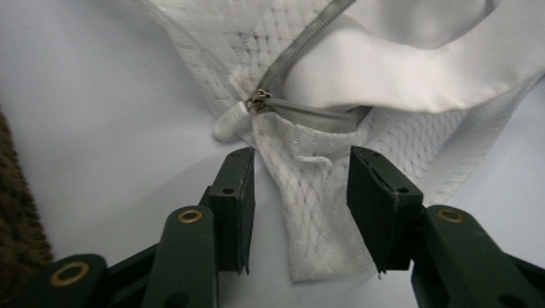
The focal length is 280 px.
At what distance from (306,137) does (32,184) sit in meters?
0.099

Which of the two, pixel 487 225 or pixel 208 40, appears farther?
pixel 487 225

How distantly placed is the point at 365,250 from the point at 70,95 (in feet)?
0.443

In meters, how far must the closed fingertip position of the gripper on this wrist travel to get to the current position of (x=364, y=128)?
0.035

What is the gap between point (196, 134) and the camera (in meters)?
0.122

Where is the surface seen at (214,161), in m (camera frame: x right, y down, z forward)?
(-0.025, 0.003, 0.117)

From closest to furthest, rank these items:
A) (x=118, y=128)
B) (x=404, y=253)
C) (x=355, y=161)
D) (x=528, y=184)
(x=404, y=253) < (x=355, y=161) < (x=118, y=128) < (x=528, y=184)

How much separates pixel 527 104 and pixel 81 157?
244 millimetres

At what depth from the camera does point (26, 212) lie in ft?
0.279

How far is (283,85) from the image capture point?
0.100 m

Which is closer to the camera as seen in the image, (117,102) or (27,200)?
(27,200)

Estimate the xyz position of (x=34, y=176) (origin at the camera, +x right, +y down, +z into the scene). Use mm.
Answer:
(-87, 8, 100)

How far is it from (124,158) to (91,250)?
3.6 cm

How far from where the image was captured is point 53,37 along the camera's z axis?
13.4 cm

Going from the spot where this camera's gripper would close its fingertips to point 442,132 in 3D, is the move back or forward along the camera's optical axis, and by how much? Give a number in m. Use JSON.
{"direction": "forward", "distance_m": 0.022}

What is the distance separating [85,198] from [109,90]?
0.051 meters

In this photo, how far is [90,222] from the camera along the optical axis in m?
0.096

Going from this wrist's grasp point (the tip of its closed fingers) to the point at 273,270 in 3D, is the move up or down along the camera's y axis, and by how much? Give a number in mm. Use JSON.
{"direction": "down", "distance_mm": 34}

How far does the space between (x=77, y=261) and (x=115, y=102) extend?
3.43 inches

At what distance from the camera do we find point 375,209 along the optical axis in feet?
0.243

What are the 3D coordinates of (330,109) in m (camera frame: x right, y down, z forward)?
(0.020, -0.015, 0.096)

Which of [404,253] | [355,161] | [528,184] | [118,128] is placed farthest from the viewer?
[528,184]

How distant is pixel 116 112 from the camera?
120 millimetres

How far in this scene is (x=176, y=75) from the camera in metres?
0.136

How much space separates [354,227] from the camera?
0.096 m

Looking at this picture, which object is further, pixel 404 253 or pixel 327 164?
pixel 327 164

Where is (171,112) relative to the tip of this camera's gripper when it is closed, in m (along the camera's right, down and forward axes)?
(-0.055, -0.026, 0.012)
